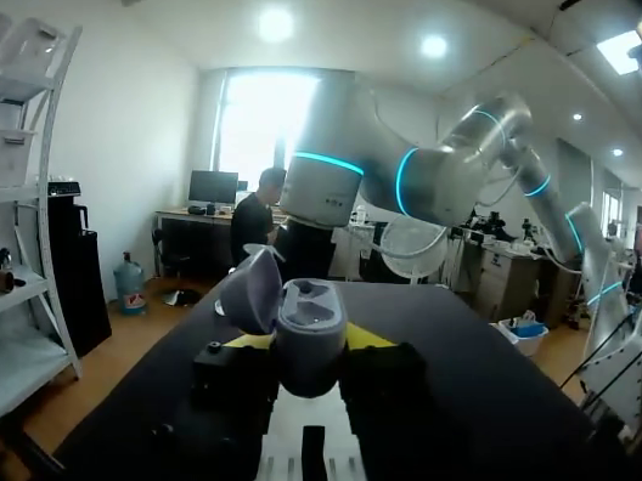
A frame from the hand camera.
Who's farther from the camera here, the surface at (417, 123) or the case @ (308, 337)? My answer is the surface at (417, 123).
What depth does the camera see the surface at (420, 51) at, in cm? I'd estimate 192.2 cm.
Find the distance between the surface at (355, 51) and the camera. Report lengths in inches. Roughly 83.2 in.
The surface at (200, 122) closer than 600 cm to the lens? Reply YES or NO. YES
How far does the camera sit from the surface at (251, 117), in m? Estimated at 2.698 m.
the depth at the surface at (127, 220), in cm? It's about 175.4 cm away.
